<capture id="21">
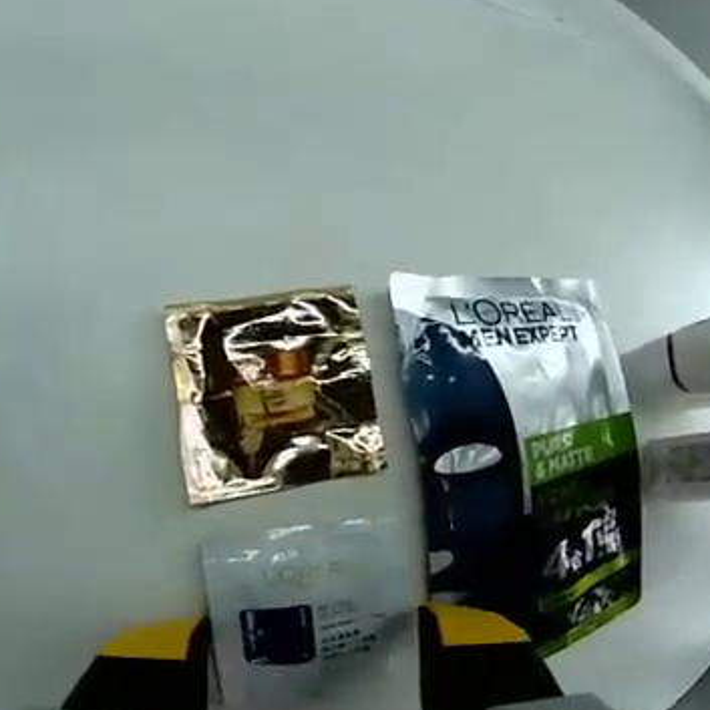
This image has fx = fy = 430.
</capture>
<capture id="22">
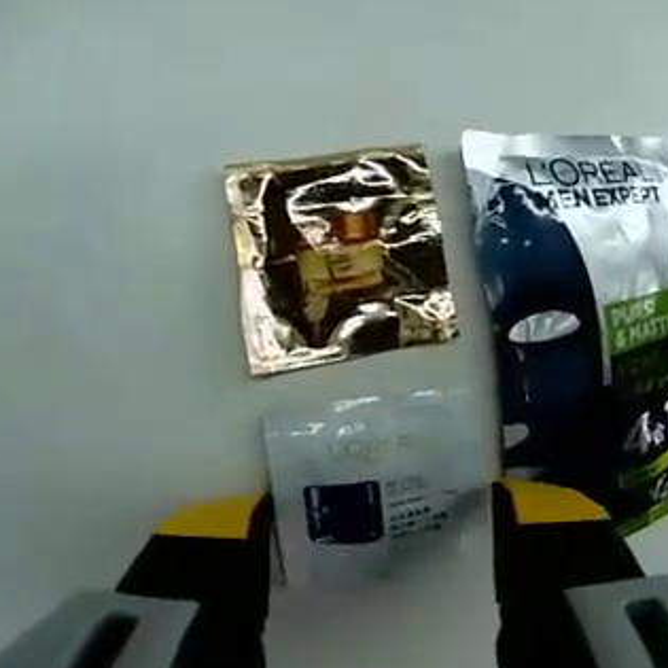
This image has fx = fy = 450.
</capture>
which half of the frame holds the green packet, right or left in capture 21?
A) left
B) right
B
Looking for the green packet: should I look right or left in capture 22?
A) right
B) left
A
